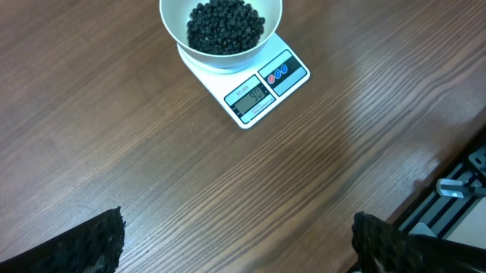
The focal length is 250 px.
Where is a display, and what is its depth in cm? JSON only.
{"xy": [255, 95], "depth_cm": 39.5}
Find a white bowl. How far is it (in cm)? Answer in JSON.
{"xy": [172, 10], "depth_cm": 35.5}
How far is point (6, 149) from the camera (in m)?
0.380
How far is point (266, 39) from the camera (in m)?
0.329
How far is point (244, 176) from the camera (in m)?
0.388
